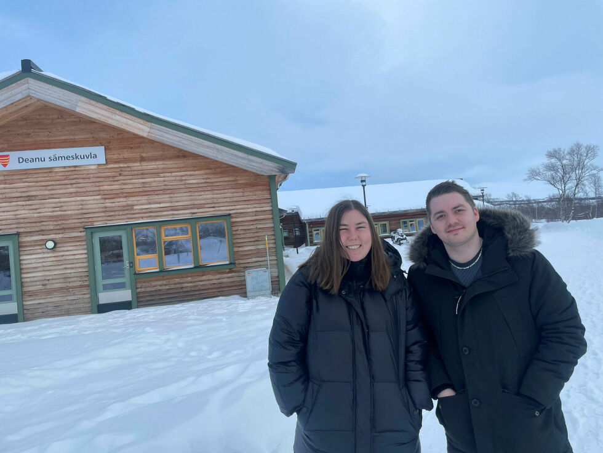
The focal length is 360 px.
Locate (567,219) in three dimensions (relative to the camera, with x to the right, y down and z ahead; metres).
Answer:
(29.58, -0.79, 40.12)

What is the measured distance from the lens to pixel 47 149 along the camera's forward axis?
27.8 feet

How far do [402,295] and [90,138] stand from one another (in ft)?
29.8

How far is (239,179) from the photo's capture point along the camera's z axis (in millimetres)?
9039

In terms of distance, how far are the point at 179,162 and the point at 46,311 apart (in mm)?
4710

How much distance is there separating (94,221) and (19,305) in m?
2.57

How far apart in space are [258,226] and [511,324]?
7599 mm

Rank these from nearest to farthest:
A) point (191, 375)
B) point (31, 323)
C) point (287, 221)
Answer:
point (191, 375)
point (31, 323)
point (287, 221)

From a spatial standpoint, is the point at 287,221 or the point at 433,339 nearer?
the point at 433,339

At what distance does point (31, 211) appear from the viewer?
27.7 ft

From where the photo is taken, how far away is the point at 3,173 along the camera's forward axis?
839 cm

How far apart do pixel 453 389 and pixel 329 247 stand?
0.99m

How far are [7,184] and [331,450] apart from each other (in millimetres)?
9821

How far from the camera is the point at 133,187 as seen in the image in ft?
28.6

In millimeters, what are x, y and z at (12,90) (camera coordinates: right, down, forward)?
(-6282, -2964, 7832)

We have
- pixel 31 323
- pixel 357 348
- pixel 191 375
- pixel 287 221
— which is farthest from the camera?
pixel 287 221

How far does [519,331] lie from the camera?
1.80 meters

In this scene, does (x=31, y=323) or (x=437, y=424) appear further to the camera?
(x=31, y=323)

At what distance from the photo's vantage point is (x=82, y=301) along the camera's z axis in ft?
28.3

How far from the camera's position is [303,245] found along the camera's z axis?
92.1 feet

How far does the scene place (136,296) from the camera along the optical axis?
28.7 feet

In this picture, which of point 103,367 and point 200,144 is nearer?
point 103,367

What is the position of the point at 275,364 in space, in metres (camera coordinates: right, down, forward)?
(-0.14, 0.71, 1.86)
